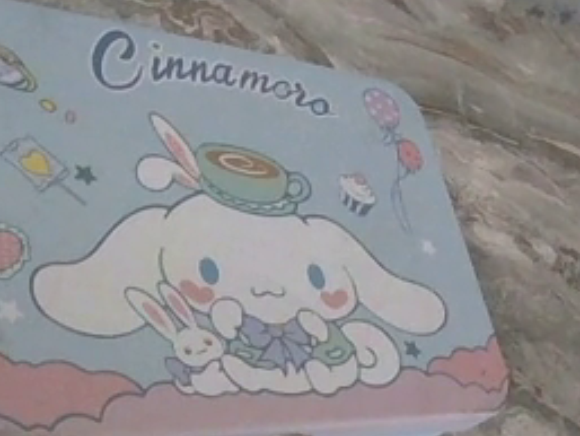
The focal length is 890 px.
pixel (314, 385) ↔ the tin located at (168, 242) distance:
2.2 inches
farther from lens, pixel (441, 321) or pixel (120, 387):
pixel (441, 321)
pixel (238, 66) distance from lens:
11.3 inches
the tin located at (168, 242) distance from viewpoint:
9.5 inches
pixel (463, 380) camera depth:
10.7 inches
